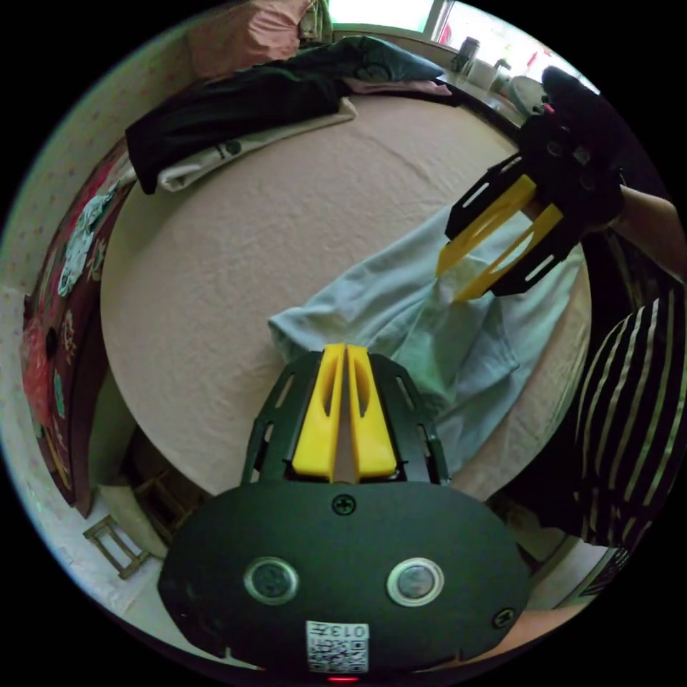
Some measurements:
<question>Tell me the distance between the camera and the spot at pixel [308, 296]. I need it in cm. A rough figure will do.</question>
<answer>18</answer>
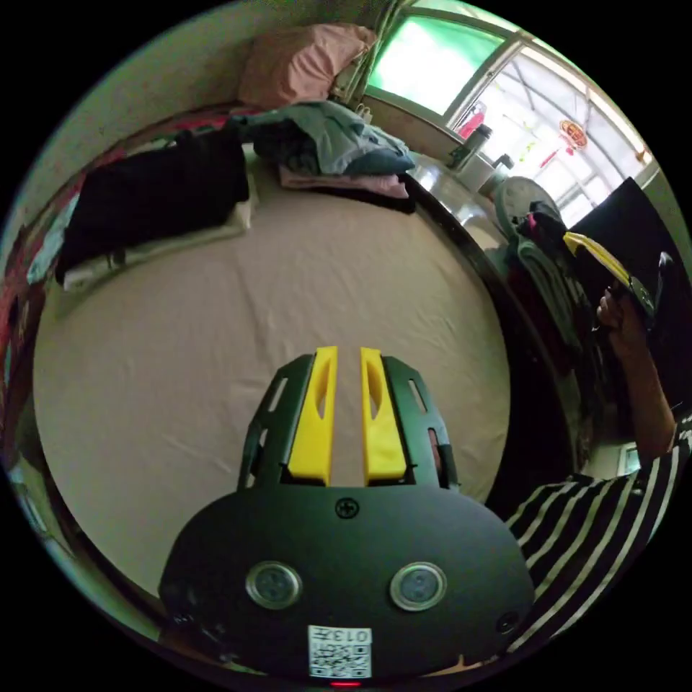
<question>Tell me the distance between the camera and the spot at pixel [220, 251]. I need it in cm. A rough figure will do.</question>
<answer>23</answer>
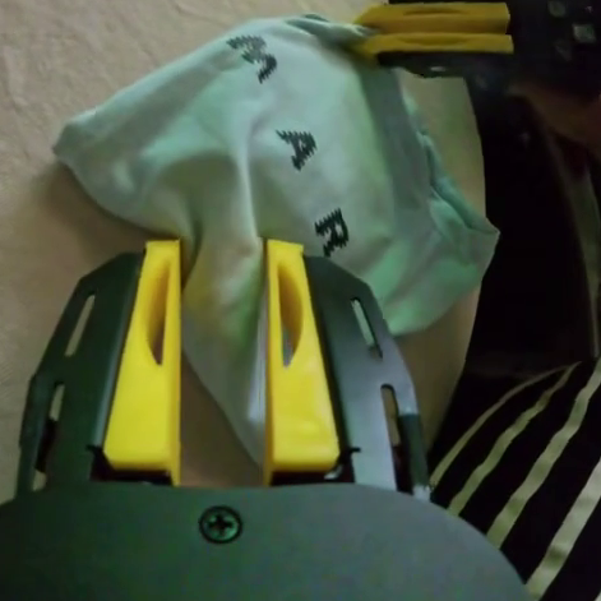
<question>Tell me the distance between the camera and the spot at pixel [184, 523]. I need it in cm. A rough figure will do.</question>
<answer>5</answer>
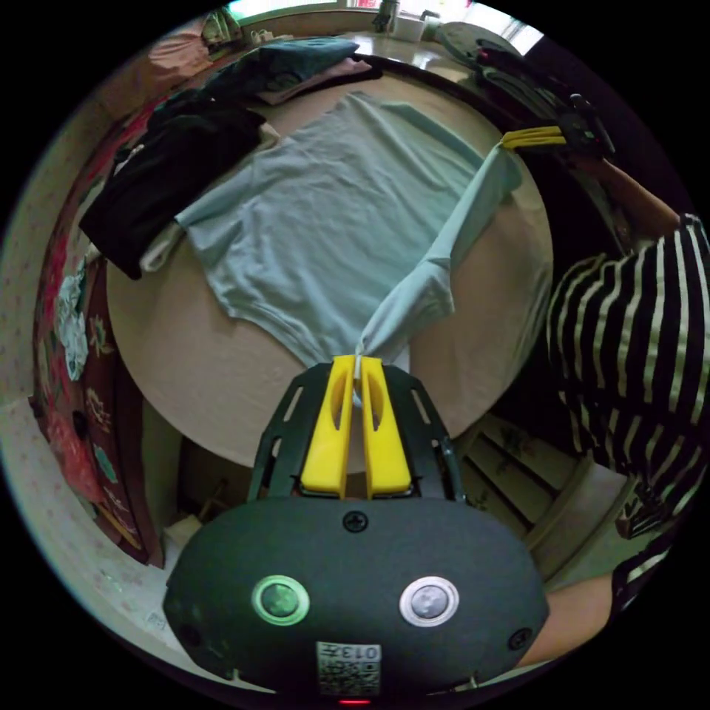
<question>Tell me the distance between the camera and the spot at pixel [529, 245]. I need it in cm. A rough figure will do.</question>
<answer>28</answer>
